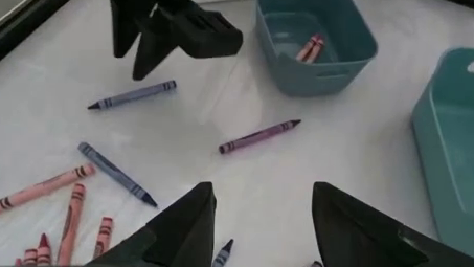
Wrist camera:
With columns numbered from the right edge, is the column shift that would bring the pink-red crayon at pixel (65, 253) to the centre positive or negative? negative
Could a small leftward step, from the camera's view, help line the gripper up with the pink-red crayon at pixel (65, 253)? yes
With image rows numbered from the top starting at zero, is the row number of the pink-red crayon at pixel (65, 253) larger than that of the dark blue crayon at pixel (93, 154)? yes
